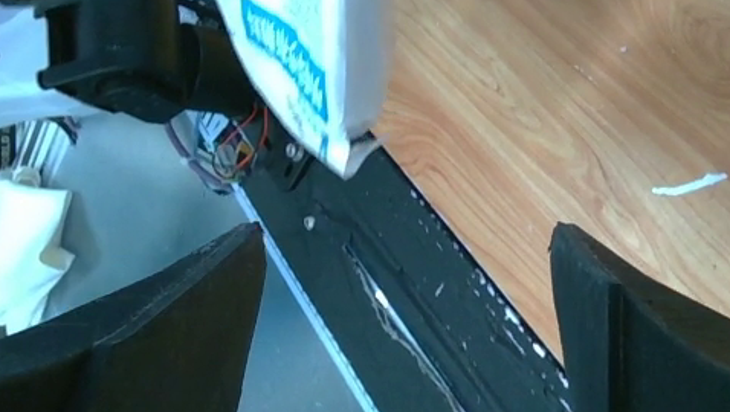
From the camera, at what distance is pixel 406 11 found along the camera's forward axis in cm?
40.8

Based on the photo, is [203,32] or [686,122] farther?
[203,32]

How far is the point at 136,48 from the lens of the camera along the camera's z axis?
40.3 cm

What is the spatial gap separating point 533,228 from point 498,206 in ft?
0.082

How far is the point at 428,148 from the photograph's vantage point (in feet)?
1.295

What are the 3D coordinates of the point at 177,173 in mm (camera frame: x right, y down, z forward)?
(-165, -31, 607)

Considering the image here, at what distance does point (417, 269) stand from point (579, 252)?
28.1 cm

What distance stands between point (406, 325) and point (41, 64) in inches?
10.75

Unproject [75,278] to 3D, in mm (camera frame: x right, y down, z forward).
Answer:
(-313, 77, 759)

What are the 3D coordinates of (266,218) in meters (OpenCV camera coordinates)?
(-0.072, 0.009, 0.505)

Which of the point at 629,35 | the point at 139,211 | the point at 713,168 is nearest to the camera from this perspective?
the point at 713,168

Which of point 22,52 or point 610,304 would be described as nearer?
point 610,304

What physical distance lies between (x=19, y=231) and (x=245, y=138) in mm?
415

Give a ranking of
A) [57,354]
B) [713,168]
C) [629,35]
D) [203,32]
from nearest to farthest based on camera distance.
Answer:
[57,354] → [713,168] → [629,35] → [203,32]

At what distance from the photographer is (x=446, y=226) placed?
15.19 inches

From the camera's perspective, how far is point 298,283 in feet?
1.564

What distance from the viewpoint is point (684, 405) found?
0.069 meters

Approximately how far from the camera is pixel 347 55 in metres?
0.158

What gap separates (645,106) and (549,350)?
133 mm

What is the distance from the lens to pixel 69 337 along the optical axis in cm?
8.8

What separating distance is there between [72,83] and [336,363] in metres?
0.240

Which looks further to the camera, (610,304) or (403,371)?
(403,371)

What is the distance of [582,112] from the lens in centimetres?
32.0
